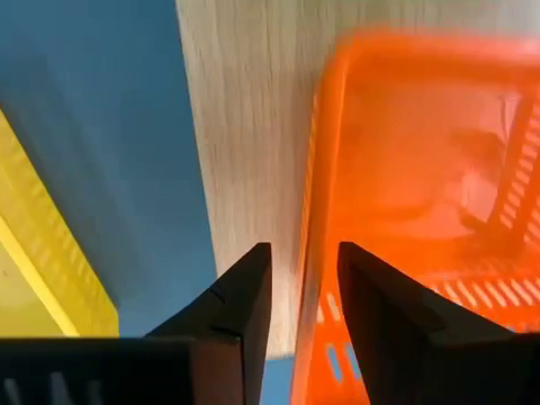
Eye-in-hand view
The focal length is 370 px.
(1) Sideways, where's the orange basket at (461,203) compared to the fingertips, in centimeters? No need to be exact. Spell it out.
Solution: right by eight centimetres
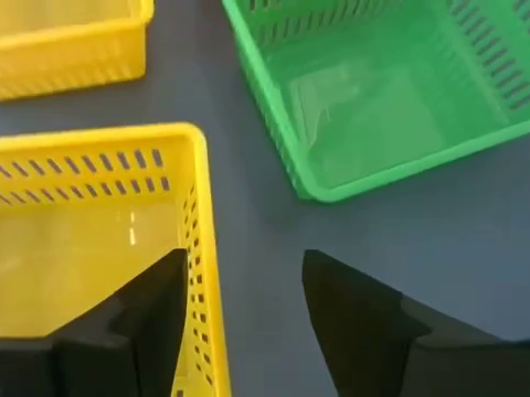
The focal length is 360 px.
(2) Sideways, where's the green basket at (388,88) compared to the fingertips, in centimeters? No need to be exact. Spell it out.
Solution: right by nine centimetres
